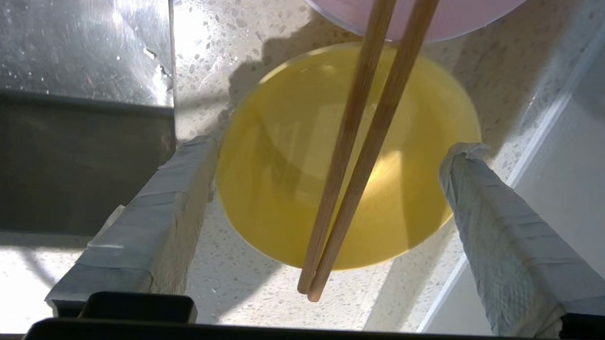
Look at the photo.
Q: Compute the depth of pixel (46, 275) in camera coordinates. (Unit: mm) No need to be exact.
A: 224
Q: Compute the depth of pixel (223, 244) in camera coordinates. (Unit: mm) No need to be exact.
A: 222
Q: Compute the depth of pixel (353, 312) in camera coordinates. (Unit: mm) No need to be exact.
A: 276
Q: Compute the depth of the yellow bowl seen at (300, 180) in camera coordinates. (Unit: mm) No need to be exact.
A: 188
